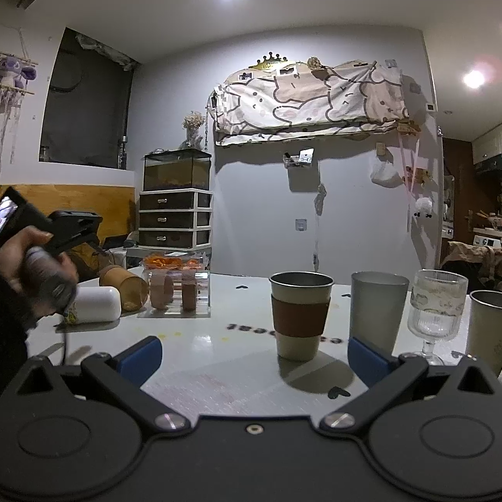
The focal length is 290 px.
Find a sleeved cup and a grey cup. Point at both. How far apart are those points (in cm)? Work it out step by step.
Sleeved cup: pixel (300, 316), depth ≈ 33.6 cm
Grey cup: pixel (377, 312), depth ≈ 31.4 cm
Offset across the image ≈ 9.0 cm
Depth offset = 33.6 − 31.4 = 2.2 cm
Distance = √(offset across the image² + depth offset²) = √(9.0² + 2.2²) = 9.3 cm
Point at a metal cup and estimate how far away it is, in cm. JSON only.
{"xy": [495, 328], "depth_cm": 23.2}
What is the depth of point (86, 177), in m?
1.257
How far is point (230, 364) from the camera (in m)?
0.345
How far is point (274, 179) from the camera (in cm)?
134.0
